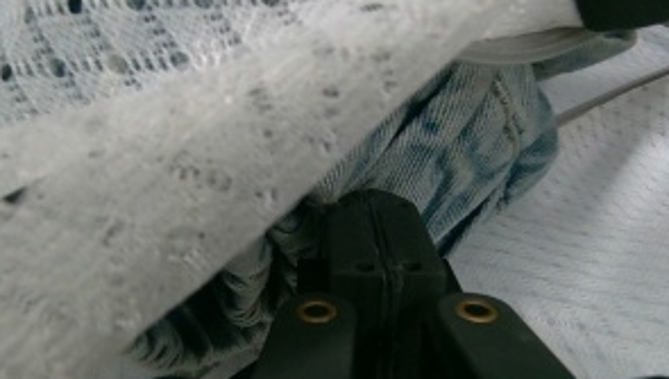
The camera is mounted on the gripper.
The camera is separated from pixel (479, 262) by 153 mm.
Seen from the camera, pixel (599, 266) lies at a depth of 157 mm.
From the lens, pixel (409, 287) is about 77 mm away.
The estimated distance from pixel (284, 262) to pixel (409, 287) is 32 mm.
